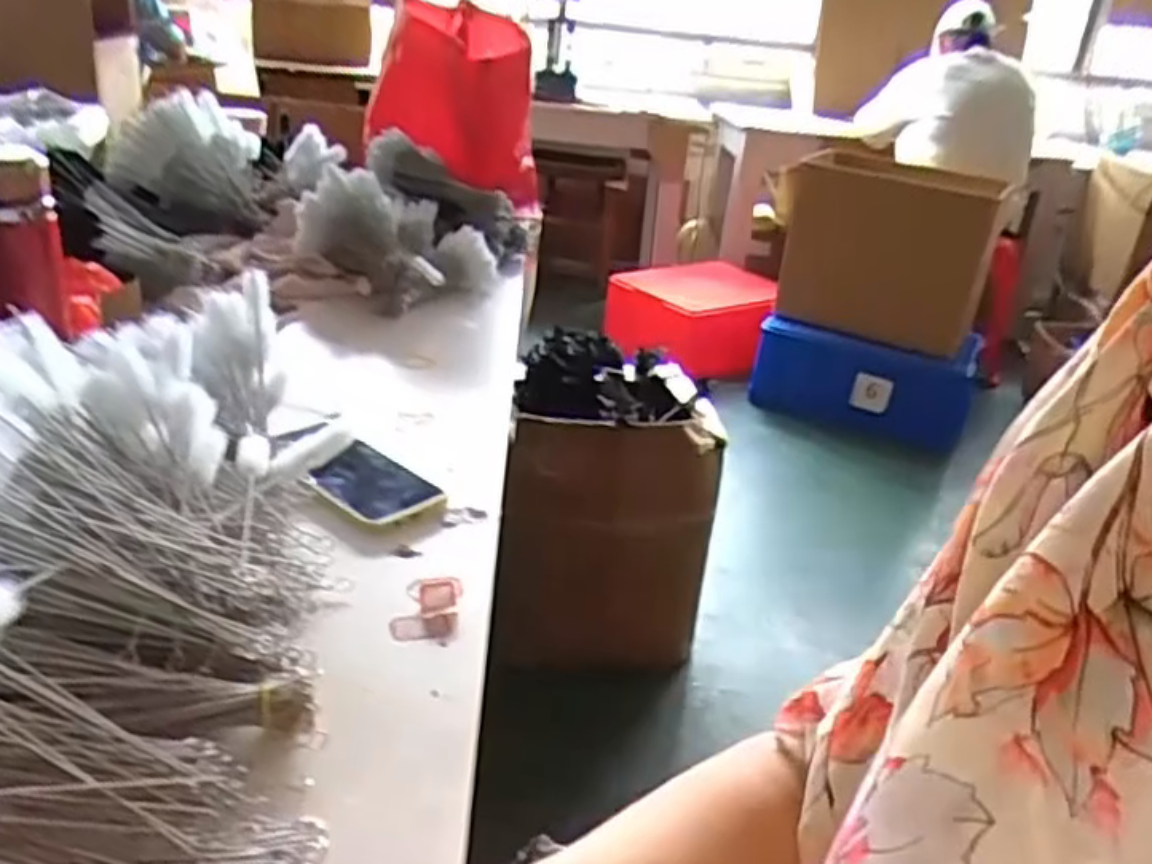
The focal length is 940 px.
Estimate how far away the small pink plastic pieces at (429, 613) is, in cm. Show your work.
Endpoints: (389, 623), (457, 623)
Actual size ≈ 4.4 cm
Size in the image = 457 - 389 = 68 px
Depth = focal length · actual size / size in the image = 940 · 4.4 / 68 = 60.8 cm
